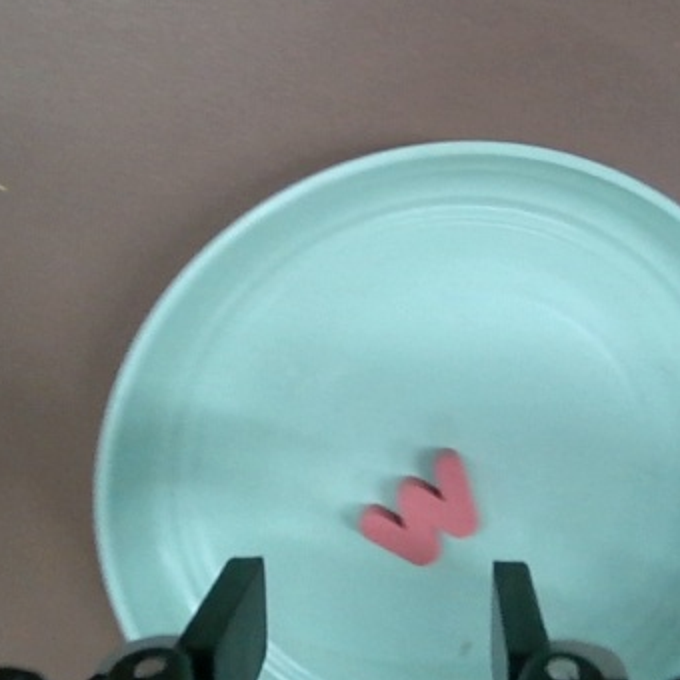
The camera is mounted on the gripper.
Prompt: The gripper should point straight at the green plate at pixel 629,341. How far must it move in each in-plane direction, in inches?
Response: right 2.7; up 1.8

Prompt: How far forward of the tool tip is the green plate at pixel 629,341, along the tool axis, in inches? Leave out the unit.
Response: 2.7

